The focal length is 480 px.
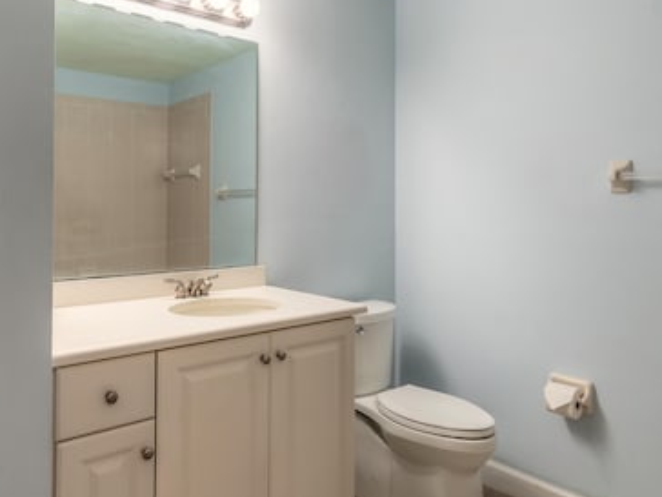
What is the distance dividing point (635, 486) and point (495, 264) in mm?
906

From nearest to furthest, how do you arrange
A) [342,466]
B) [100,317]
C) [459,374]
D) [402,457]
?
[100,317] → [342,466] → [402,457] → [459,374]

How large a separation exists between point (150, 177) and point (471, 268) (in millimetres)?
1522

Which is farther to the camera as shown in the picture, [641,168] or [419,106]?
[419,106]

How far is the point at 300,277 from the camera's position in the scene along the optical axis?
219cm

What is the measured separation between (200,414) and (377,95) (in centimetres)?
180

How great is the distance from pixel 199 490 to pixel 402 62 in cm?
216

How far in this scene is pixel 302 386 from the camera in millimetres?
1542

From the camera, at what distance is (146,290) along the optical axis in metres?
1.69

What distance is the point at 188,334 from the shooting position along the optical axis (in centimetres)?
123

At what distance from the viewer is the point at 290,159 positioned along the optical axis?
2110 millimetres

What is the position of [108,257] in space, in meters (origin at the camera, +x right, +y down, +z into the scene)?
(-0.79, 0.03, 1.59)

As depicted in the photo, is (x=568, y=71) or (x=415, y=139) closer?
(x=568, y=71)

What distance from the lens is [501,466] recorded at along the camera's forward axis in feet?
7.69

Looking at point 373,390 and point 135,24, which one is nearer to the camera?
point 135,24

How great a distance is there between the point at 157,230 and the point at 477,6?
1765 millimetres

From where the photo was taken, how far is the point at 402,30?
8.21 ft

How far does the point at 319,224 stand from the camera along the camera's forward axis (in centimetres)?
225

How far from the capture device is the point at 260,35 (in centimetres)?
194

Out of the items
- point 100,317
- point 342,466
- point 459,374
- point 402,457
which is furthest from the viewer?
point 459,374

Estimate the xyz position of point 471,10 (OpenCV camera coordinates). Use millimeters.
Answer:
(640, -1120, 2249)

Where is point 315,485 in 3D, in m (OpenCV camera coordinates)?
(-0.07, 0.74, 1.61)

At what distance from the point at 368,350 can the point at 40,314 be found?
1472 mm
